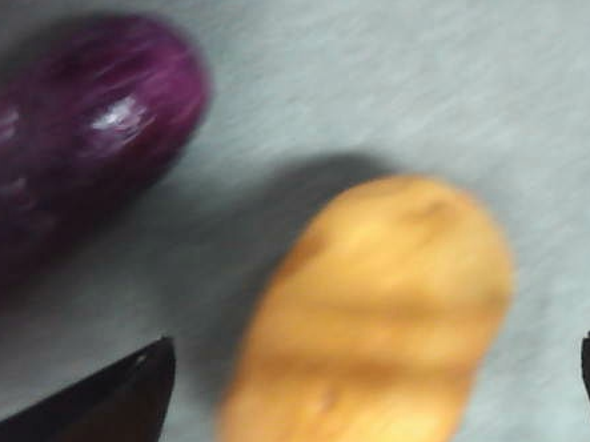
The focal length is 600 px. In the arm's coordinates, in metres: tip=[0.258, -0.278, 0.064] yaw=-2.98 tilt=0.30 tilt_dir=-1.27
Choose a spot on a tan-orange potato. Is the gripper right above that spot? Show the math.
Tan-orange potato: pixel (368, 346)
Where the gripper would land: (380, 354)
Error right in the image ≈ -0.003 m
Error up in the image ≈ 0.001 m
Image right, in the arm's axes = (cos(yaw), sin(yaw)) = (cos(-2.98), sin(-2.98)) = (-0.987, -0.161)
Image up, in the arm's axes = (-sin(yaw), cos(yaw)) = (0.161, -0.987)
Move = error right × image right + error up × image up = -0.003 × (-0.987, -0.161) + 0.001 × (0.161, -0.987) = (0.003, -0.001) m
New position = tip + move = (0.258, -0.278) + (0.003, -0.001) = (0.261, -0.279) m
Distance to move = √(0.003² + (-0.001)²) = 0.003 m
Lined up (within 0.02 m)? 0.003 < 0.02, so yes
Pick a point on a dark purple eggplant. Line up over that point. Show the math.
Dark purple eggplant: pixel (57, 152)
Where the gripper would land: (380, 354)
Error right in the image ≈ -0.078 m
Error up in the image ≈ 0.046 m
Image right, in the arm's axes = (cos(yaw), sin(yaw)) = (cos(-2.98), sin(-2.98)) = (-0.987, -0.161)
Image up, in the arm's axes = (-sin(yaw), cos(yaw)) = (0.161, -0.987)
Move = error right × image right + error up × image up = -0.078 × (-0.987, -0.161) + 0.046 × (0.161, -0.987) = (0.084, -0.033) m
New position = tip + move = (0.258, -0.278) + (0.084, -0.033) = (0.342, -0.311) m
Distance to move = √(0.084² + (-0.033)²) = 0.090 m
Lined up to begin with (within 0.02 m)? 0.090 ≥ 0.02, so no
